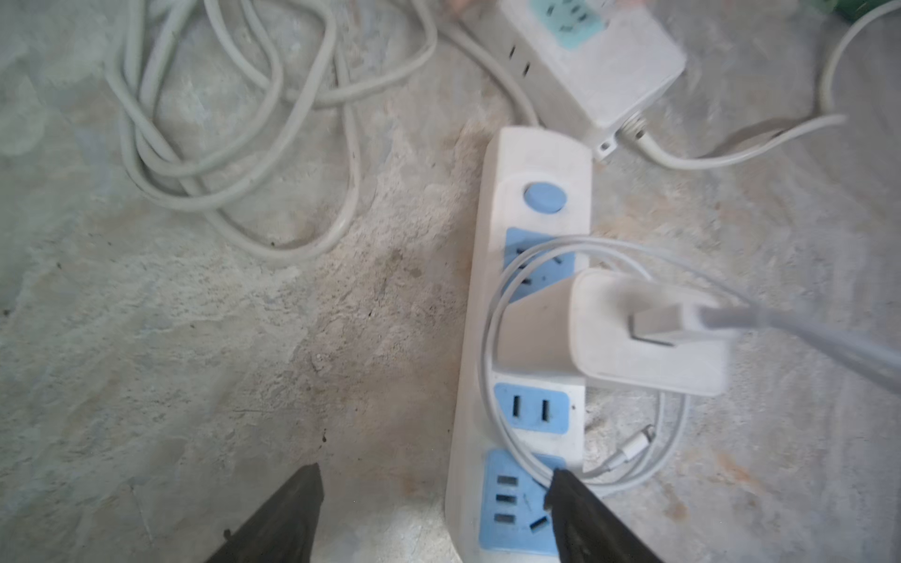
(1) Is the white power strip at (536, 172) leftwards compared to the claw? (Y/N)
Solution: N
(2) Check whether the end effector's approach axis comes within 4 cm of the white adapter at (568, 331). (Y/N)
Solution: N
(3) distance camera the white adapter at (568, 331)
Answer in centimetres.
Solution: 7.6
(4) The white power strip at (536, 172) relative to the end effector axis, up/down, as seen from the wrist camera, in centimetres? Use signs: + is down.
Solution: -7.0
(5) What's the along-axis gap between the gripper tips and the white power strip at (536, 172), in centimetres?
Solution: 10.0
